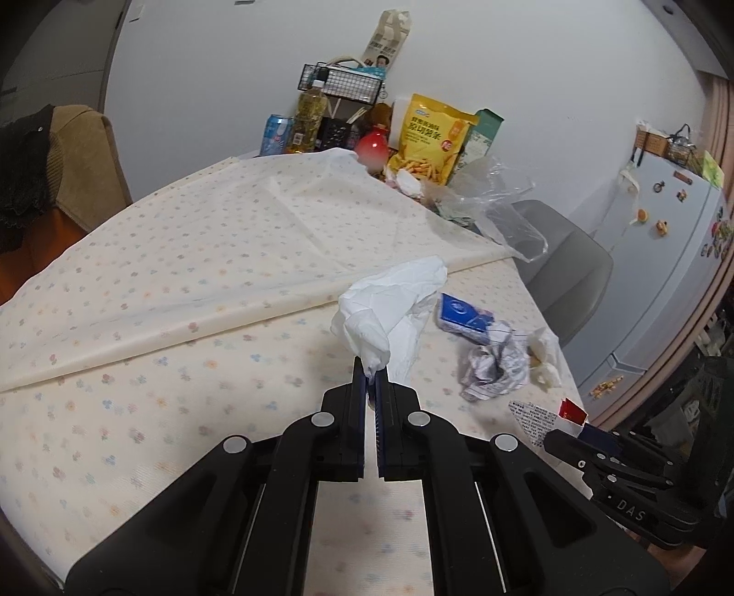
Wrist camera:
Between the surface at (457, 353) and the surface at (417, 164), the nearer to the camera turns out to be the surface at (457, 353).
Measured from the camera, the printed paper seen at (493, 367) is 217 millimeters away.
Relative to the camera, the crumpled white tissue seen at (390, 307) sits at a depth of 140 millimeters.
